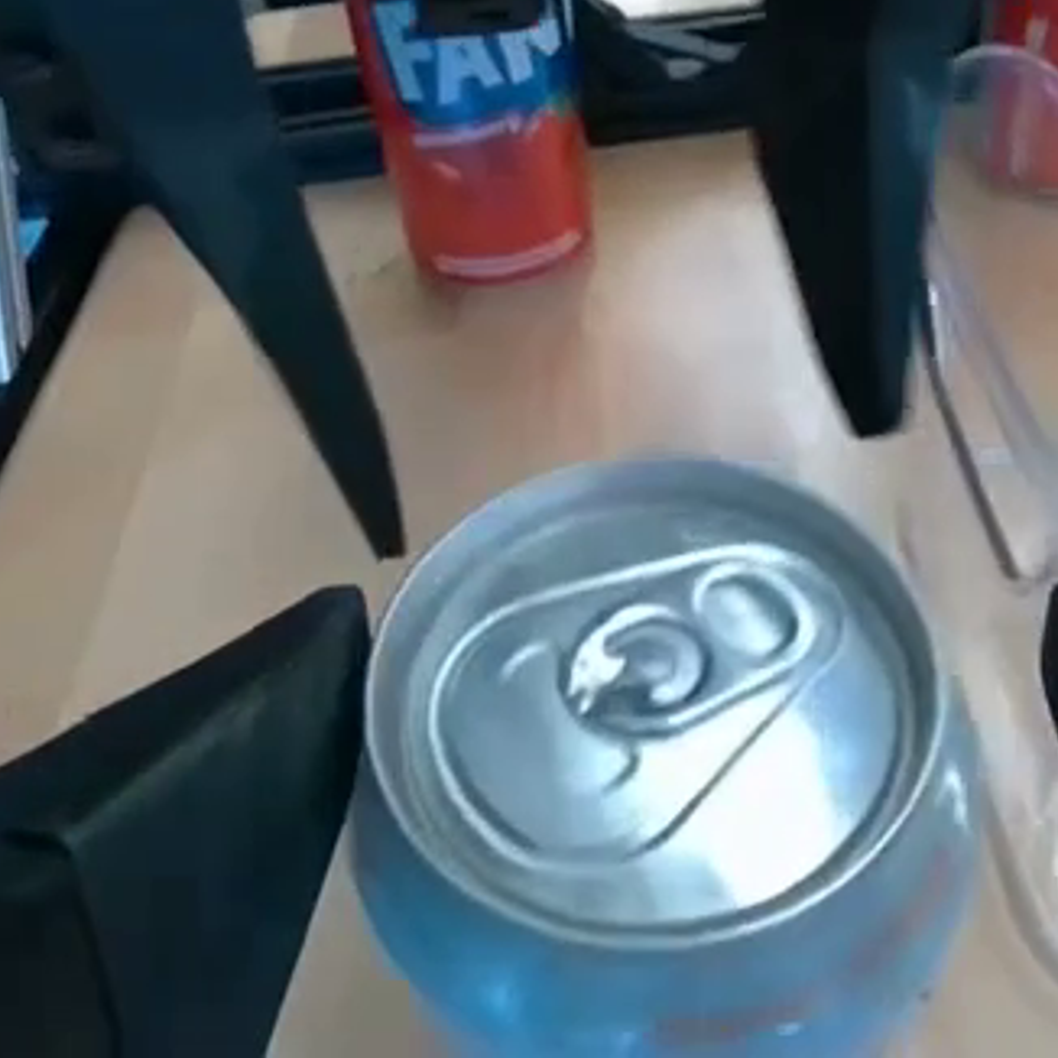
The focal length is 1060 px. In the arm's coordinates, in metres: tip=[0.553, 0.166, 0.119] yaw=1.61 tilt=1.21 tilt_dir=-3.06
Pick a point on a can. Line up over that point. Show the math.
Can: pixel (650, 715)
Spot straight below the gripper: (723, 659)
Offset right in the picture: about -0.006 m
Offset up in the picture: about -0.011 m
Picture right, in the arm's axes = (cos(yaw), sin(yaw)) = (cos(1.61), sin(1.61)) = (-0.039, 0.999)
Picture up, in the arm's axes = (-sin(yaw), cos(yaw)) = (-0.999, -0.039)
Move = offset right * picture right + offset up * picture up = -0.006 * (-0.039, 0.999) + (-0.011) * (-0.999, -0.039) = (0.011, -0.006) m
New position = tip + move = (0.553, 0.166) + (0.011, -0.006) = (0.564, 0.160) m
Distance to move = sqrt(0.011^2 + (-0.006)^2) = 0.013 m
Lined up to begin with (within 0.02 m)? 0.013 < 0.02, so yes
